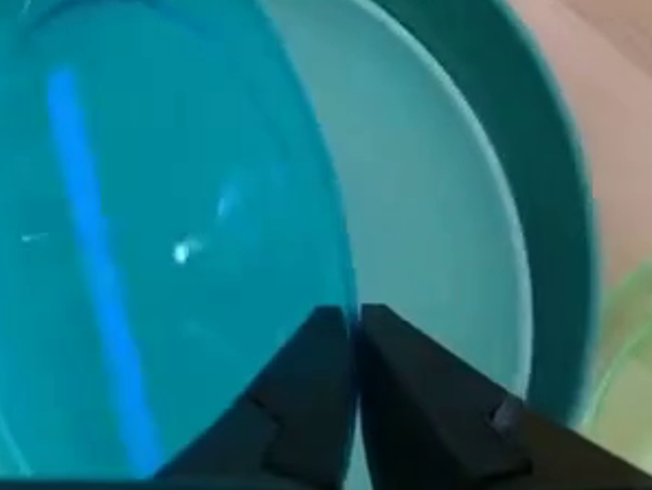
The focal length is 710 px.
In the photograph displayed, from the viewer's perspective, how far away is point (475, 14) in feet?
0.627

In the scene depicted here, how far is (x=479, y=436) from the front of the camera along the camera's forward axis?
0.067m

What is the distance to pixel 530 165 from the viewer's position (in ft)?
0.637

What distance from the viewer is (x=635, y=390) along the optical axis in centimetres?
23.1

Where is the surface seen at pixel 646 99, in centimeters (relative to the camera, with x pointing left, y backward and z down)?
(-10.3, -23.3, -4.7)

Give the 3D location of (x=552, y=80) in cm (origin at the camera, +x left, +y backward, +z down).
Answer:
(-5.9, -18.9, -4.3)

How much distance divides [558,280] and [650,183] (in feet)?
0.214

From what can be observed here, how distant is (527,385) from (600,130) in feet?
0.302

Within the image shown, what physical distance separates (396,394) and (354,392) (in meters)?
0.013

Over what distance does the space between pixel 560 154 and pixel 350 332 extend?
0.116m

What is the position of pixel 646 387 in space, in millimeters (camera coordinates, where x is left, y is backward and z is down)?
(-100, -230, 44)

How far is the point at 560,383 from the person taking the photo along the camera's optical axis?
0.190 metres

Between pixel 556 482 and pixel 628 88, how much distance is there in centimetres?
20.4

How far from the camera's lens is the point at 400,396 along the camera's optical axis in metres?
0.081

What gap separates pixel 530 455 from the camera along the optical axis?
0.064 meters

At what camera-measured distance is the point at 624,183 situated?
0.233 metres

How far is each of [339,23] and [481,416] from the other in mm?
140

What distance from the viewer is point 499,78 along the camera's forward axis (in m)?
0.193
